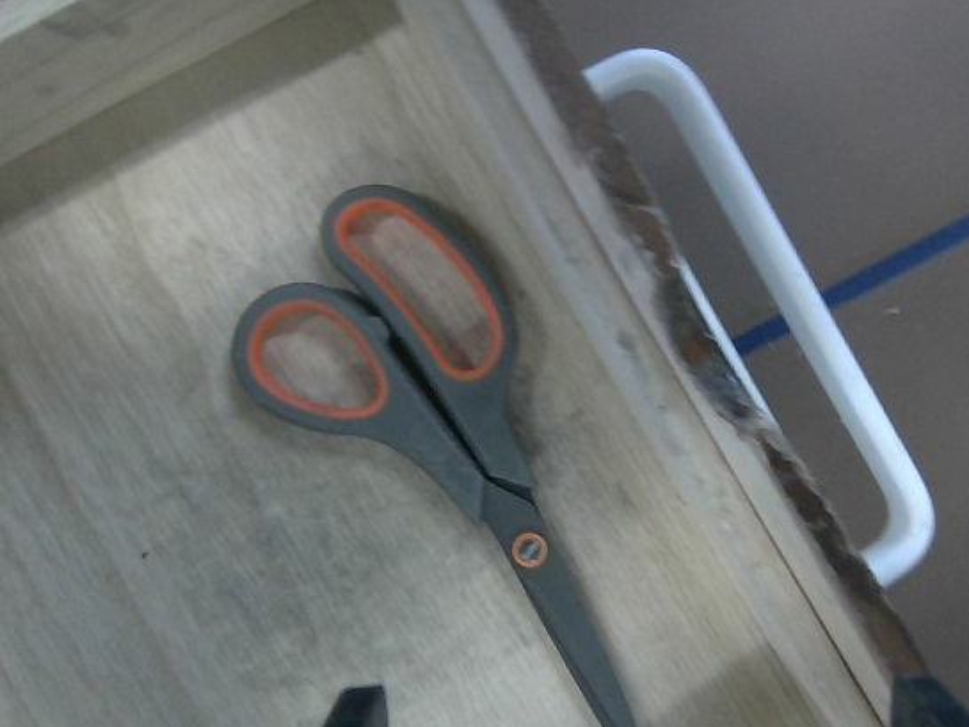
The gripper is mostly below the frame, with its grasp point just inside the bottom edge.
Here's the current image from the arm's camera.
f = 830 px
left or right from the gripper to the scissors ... left
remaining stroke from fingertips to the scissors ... 9.6 cm
